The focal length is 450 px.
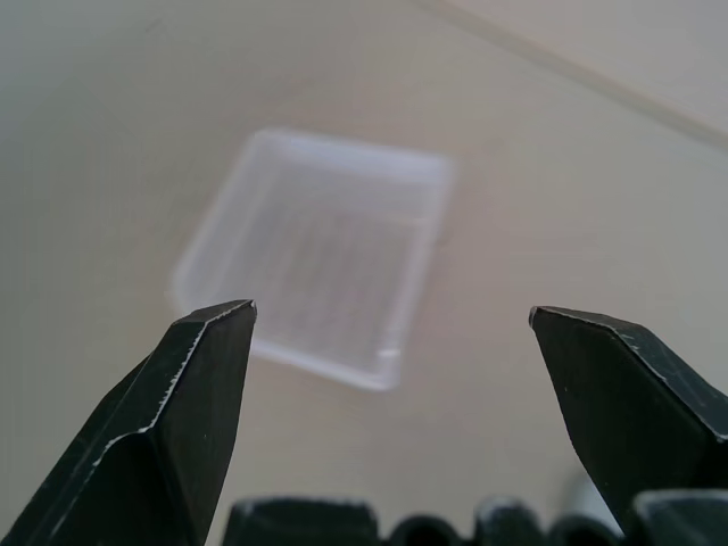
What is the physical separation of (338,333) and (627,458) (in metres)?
0.159

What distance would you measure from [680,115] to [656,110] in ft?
0.044

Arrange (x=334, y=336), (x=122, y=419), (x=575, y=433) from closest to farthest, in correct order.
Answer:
(x=122, y=419)
(x=575, y=433)
(x=334, y=336)

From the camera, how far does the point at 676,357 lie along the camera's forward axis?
0.069m

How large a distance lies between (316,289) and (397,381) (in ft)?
0.210

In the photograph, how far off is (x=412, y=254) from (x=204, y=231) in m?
0.119

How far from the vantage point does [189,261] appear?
24.9 centimetres

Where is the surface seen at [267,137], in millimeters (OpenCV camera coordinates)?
(-58, -87, 286)

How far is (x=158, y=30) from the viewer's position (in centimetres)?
35.1

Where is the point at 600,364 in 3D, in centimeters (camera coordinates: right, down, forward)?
(4.2, 1.6, 7.7)

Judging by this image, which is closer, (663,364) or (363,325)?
(663,364)

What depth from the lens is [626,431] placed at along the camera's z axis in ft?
0.233

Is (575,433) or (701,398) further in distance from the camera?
(575,433)

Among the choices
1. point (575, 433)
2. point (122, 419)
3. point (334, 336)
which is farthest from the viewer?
point (334, 336)

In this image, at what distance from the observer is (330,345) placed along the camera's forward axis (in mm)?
219

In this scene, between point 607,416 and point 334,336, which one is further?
point 334,336

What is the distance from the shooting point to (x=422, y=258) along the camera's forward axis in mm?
238

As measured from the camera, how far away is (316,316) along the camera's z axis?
22.7 centimetres

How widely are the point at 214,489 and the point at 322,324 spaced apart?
0.150m

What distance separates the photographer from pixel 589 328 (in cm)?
8.1

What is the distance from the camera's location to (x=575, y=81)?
0.297 m

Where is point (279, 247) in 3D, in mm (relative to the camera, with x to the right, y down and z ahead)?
(-44, -14, 249)

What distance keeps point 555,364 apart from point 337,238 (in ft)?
0.552
